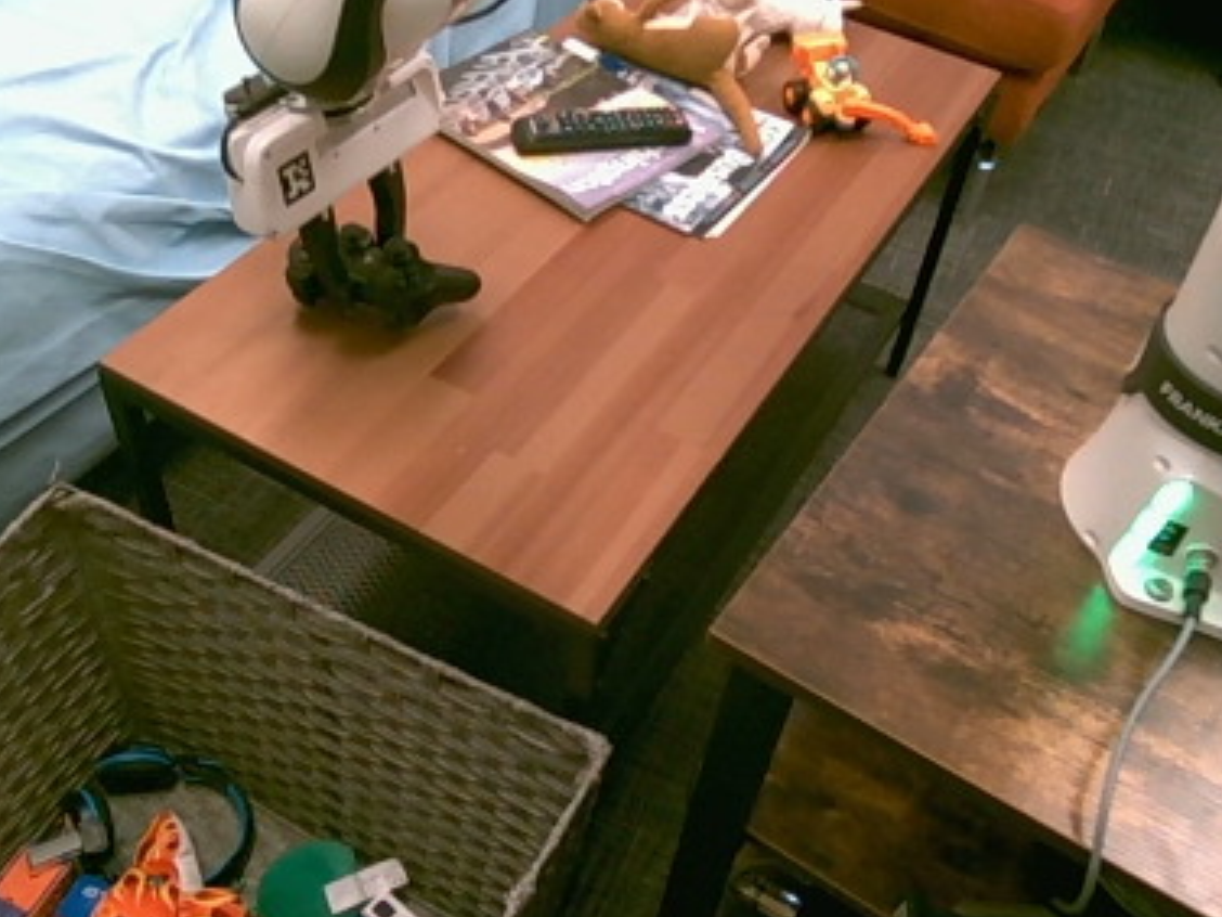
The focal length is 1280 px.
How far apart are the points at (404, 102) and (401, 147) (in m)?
0.034
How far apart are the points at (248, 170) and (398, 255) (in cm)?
18.2
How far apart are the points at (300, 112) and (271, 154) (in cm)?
4.1
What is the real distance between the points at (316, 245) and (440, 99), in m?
0.150
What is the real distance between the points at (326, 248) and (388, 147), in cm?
8.9
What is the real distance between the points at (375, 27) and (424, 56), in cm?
23.6
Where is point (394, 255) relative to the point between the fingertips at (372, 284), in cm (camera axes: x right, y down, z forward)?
1.8, -2.4, 0.2
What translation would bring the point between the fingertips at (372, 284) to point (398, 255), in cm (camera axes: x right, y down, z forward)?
2.1, -2.3, -0.1
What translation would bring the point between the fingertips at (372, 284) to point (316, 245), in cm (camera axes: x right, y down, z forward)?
-3.0, -2.0, -6.6
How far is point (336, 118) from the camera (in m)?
0.899
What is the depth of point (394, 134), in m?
0.964
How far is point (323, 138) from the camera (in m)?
0.908
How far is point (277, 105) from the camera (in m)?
0.877
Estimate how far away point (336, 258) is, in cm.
96.7
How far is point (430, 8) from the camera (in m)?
0.772
